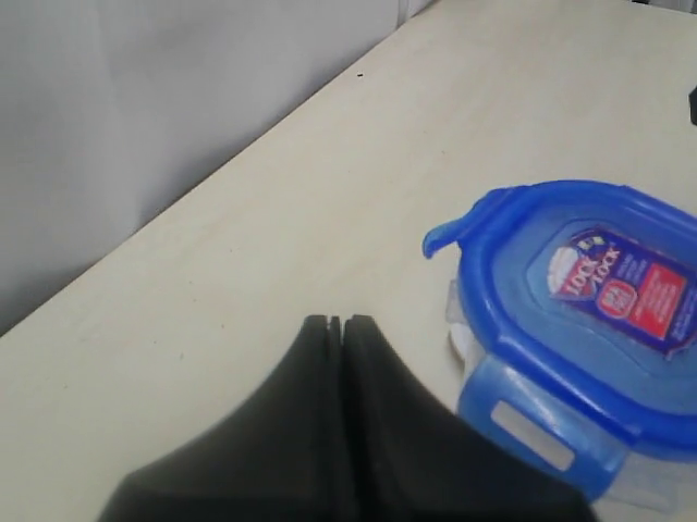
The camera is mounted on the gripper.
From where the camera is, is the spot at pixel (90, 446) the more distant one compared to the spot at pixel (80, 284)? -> No.
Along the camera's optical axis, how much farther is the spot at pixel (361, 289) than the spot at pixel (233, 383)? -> Approx. 2.1 in.
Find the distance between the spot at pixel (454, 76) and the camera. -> Approx. 24.0 in.
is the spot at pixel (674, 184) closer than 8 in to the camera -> No.
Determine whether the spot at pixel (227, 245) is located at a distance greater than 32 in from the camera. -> No.
